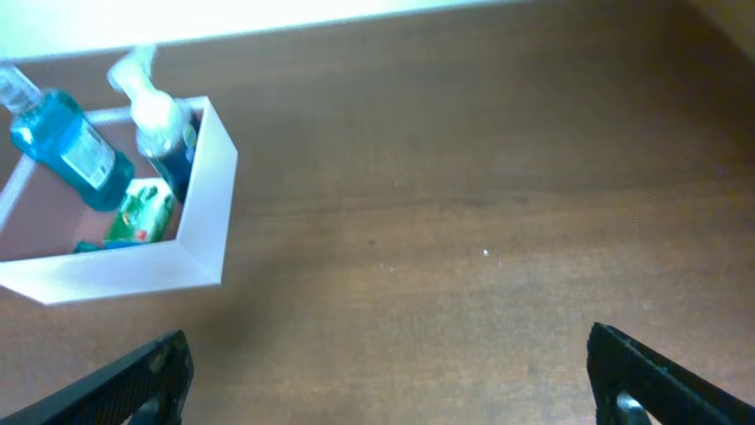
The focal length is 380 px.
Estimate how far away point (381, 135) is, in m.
0.504
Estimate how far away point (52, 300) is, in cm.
39.8
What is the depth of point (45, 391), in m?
0.355
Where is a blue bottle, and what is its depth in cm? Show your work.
Position in the image: (53, 135)
Edges: (38, 161), (80, 109)
Apparent size = √((80 − 38)² + (161 − 109)²) = 67 px
Physical size ≈ 6.9 cm
Depth = focal length × physical size / apparent size = 380 × 6.9 / 67 = 39.1 cm
